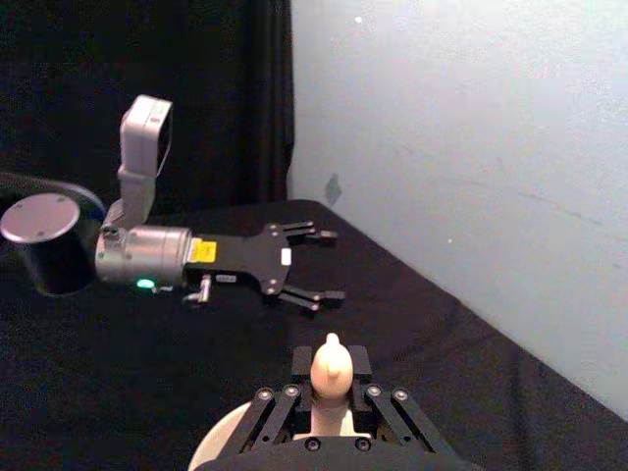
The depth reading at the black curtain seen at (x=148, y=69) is 788 mm.
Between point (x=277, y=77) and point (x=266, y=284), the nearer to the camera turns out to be point (x=266, y=284).
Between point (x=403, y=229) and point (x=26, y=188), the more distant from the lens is point (x=403, y=229).
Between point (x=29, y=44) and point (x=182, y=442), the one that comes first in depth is point (x=182, y=442).
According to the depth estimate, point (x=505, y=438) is 351 mm from the camera.
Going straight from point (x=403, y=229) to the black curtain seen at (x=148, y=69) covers 608 mm.
